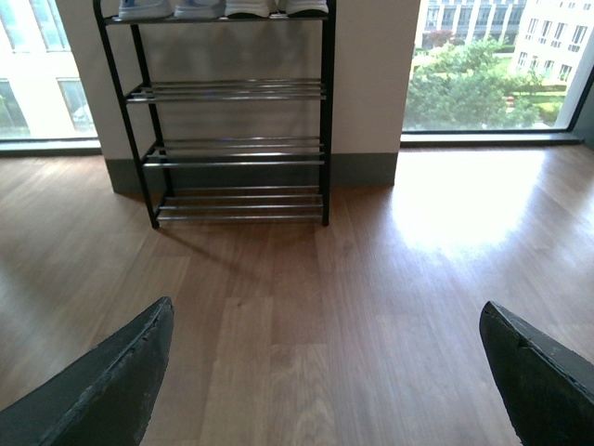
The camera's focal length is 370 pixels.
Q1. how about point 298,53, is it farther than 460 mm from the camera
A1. Yes.

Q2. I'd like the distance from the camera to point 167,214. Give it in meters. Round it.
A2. About 1.11 m.

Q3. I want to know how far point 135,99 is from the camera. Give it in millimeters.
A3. About 910 mm.

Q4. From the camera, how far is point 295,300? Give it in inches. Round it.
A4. About 32 in.

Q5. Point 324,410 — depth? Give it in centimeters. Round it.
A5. About 60 cm.

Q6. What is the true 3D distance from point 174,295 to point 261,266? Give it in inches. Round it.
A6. About 8 in.

